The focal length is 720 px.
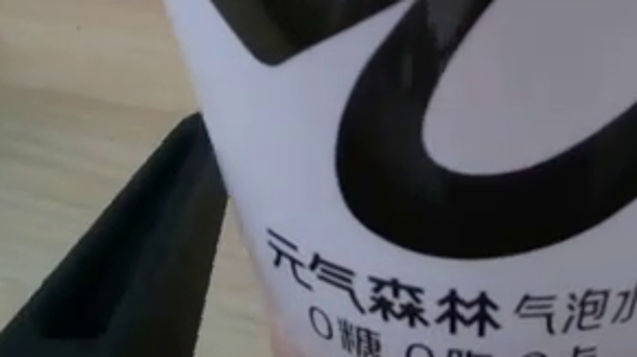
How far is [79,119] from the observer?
0.316m

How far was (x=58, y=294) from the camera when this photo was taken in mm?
86

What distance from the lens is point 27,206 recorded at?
0.871 ft

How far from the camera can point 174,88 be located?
1.096 feet

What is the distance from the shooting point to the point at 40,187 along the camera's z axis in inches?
10.84

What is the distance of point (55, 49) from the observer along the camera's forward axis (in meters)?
0.378

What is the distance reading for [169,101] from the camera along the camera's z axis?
32.2 centimetres

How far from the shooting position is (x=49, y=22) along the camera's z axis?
41.0 cm

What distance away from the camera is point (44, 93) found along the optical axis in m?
0.339
